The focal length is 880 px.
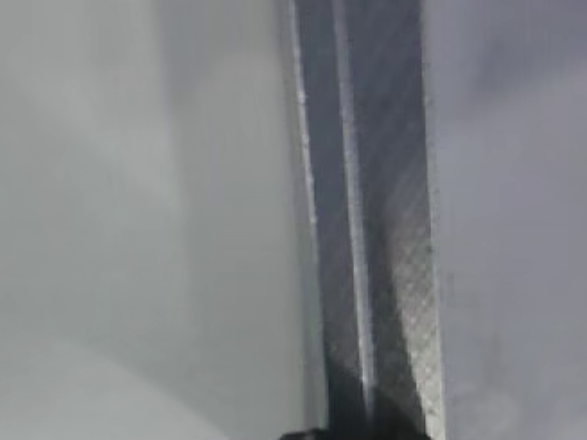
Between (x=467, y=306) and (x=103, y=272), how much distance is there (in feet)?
0.17

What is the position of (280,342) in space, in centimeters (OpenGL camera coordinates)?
(-0.2, -1.8, -12.9)

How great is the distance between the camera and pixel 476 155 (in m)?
0.12

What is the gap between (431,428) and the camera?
131 mm

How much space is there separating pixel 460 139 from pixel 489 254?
0.02 metres

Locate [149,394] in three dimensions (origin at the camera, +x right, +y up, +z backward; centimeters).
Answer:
(-2.1, -2.5, -12.8)

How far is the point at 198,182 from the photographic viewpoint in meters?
0.12

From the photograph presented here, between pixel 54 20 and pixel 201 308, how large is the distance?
0.04m

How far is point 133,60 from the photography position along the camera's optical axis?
4.63 inches

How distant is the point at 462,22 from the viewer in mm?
118

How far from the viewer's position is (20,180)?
12.0 centimetres

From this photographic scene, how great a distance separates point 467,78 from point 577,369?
4.7cm

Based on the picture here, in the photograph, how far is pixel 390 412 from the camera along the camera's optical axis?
130mm

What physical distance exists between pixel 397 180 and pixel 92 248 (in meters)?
0.04

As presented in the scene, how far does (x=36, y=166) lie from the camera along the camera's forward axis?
4.70 inches

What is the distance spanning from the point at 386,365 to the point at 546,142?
0.129 feet

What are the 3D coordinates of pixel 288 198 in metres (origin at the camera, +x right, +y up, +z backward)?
(-0.001, 0.003, -0.124)

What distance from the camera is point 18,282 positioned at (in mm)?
123
